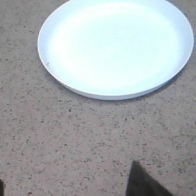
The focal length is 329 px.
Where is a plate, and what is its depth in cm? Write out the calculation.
Position in the image: (116, 42)
Endpoints: (37, 44), (193, 44)
Size in pixels = 193 - 37 = 156 px
Actual size ~ 18.2 cm
Depth = focal length * actual size / size in pixels = 329 * 18.2 / 156 = 38.4 cm
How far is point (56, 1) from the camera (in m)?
0.480
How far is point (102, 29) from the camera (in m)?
0.427
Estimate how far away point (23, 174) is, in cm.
32.6
